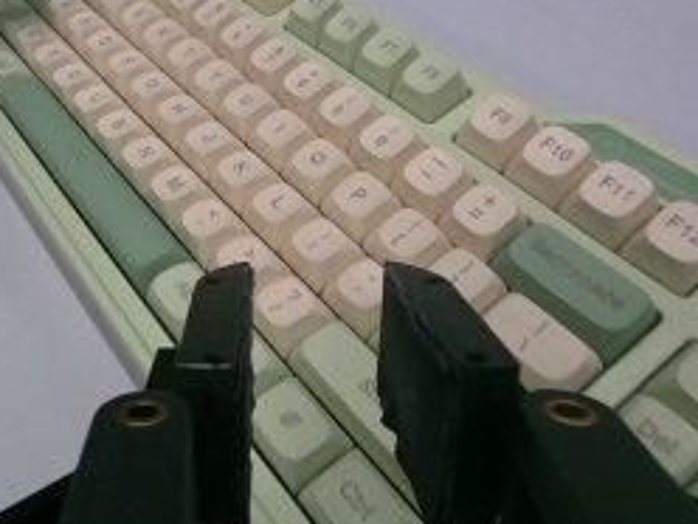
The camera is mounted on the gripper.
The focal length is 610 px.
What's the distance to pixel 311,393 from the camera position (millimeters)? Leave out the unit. 151
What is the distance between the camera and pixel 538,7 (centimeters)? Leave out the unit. 28.1
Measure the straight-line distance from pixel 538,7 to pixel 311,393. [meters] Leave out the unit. 0.214
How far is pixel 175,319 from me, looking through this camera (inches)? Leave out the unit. 6.2
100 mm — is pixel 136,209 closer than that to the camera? no
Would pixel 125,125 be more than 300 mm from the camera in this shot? no
